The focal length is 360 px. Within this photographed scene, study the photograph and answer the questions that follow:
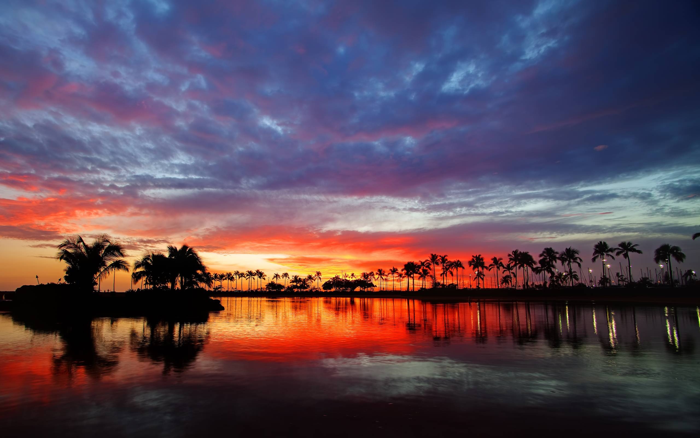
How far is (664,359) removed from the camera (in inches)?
536

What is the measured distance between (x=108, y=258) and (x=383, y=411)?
3549 centimetres

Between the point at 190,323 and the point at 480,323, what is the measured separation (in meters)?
21.5

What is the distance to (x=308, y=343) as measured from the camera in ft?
60.7

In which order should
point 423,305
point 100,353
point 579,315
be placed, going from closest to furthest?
1. point 100,353
2. point 579,315
3. point 423,305

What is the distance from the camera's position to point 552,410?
8.27 metres

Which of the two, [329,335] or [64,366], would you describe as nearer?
[64,366]

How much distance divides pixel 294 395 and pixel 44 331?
2057cm

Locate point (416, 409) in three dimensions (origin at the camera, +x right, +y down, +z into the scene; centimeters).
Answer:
(152, 439, 841)

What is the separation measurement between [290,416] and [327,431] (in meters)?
1.20

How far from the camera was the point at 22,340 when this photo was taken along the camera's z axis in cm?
1816

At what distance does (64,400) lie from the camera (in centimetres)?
888

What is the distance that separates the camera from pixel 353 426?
738cm

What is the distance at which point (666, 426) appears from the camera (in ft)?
24.4

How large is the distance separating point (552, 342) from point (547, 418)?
38.7ft

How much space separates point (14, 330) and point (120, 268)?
42.4 feet

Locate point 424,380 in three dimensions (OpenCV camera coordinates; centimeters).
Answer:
(224, 484, 1095)

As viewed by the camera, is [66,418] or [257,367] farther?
[257,367]

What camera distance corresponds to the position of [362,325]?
26953 mm

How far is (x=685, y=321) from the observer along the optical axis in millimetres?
27000

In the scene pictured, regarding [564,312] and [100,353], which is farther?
[564,312]

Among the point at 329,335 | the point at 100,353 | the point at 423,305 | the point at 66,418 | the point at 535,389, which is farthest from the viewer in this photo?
the point at 423,305

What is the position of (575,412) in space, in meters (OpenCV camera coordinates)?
(5.05, 4.33, 8.17)
